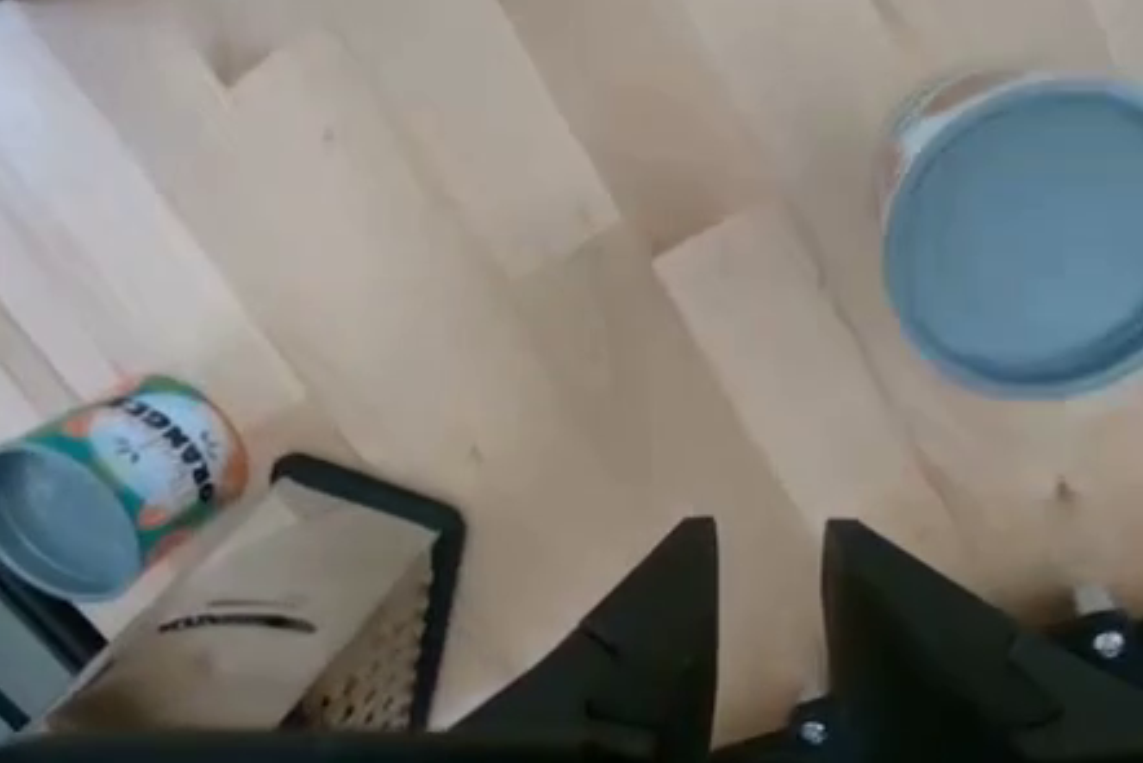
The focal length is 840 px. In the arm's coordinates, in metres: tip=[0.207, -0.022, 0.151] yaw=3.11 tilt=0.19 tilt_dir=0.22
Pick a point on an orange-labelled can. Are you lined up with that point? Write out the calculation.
Orange-labelled can: pixel (102, 500)
Spot straight below the gripper: (828, 267)
Offset right in the image: about -0.226 m
Offset up in the image: about -0.072 m
Image right, in the arm's axes = (cos(yaw), sin(yaw)) = (cos(3.11), sin(3.11)) = (-1.000, 0.032)
Image up, in the arm's axes = (-sin(yaw), cos(yaw)) = (-0.032, -1.000)
Move = offset right * image right + offset up * image up = -0.226 * (-1.000, 0.032) + (-0.072) * (-0.032, -1.000) = (0.228, 0.065) m
Goal = tip + move = (0.207, -0.022) + (0.228, 0.065) = (0.435, 0.043) m
Distance to move = sqrt(0.228^2 + 0.065^2) = 0.237 m
Lined up (within 0.02 m)? 0.237 >= 0.02, so no
